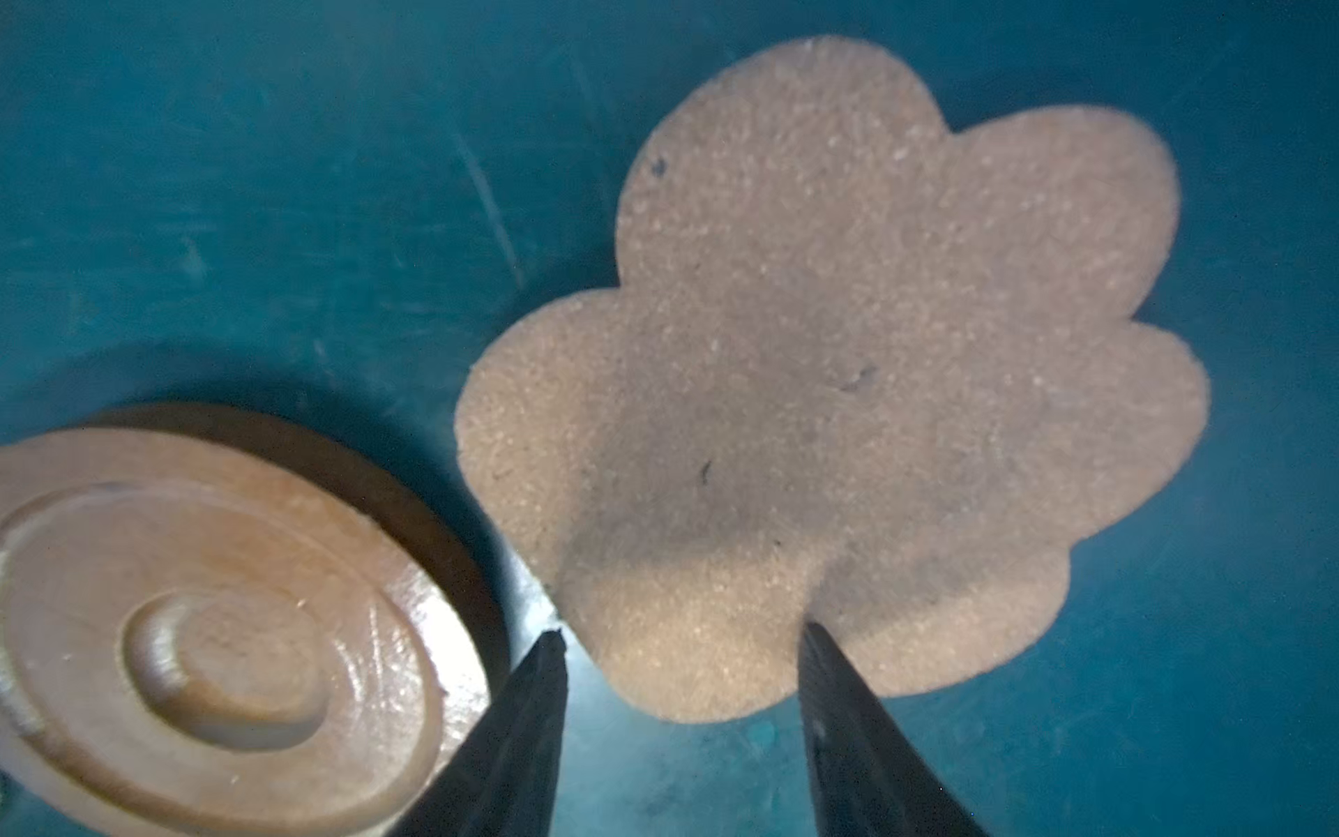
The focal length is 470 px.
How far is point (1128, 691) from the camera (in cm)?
11.1
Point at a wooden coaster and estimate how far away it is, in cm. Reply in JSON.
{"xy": [244, 681], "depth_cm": 9.7}
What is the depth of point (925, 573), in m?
0.09
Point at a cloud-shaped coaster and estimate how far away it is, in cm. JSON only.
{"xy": [862, 396], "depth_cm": 8.0}
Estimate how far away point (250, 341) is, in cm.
8.2
